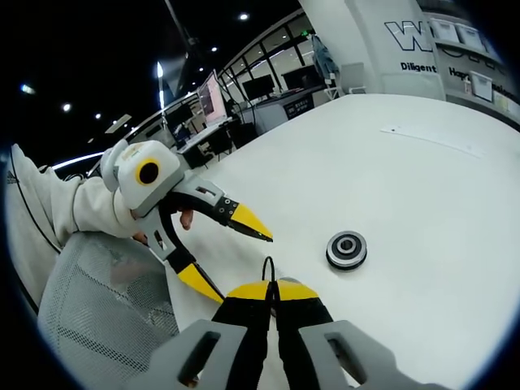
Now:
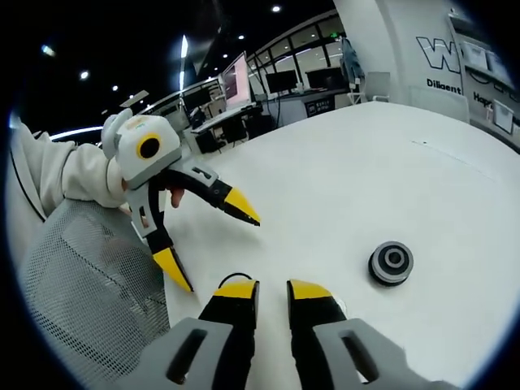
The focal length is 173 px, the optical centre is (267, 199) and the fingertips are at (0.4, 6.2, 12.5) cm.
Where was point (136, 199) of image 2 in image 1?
[149, 225]
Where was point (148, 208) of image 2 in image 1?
[163, 231]
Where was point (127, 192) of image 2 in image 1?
[138, 220]
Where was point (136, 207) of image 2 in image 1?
[150, 233]
